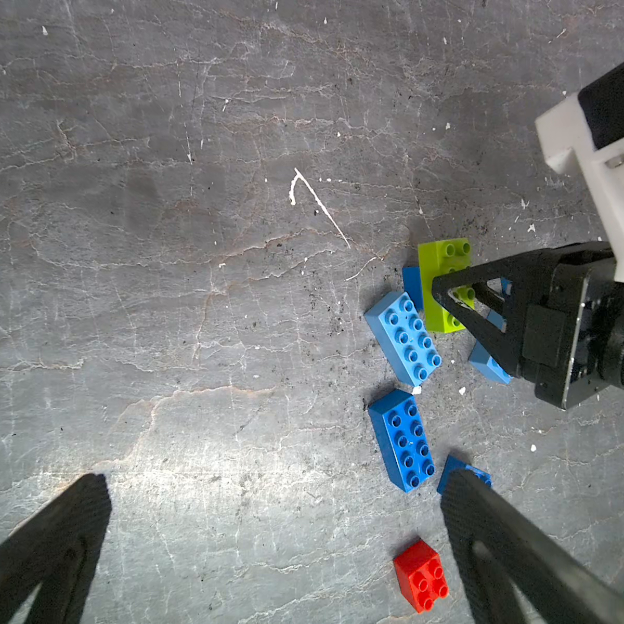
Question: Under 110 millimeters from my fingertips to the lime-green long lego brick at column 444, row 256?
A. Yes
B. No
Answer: B

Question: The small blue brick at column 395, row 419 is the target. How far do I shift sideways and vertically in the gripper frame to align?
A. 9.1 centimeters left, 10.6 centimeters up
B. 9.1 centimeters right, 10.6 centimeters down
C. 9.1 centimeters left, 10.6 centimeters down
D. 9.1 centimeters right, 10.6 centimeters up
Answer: B

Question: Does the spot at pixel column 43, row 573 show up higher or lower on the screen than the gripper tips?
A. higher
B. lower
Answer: B

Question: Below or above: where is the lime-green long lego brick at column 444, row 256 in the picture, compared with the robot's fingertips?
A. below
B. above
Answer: B

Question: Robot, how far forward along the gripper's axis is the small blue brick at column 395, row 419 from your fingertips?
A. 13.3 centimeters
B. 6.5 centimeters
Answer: A

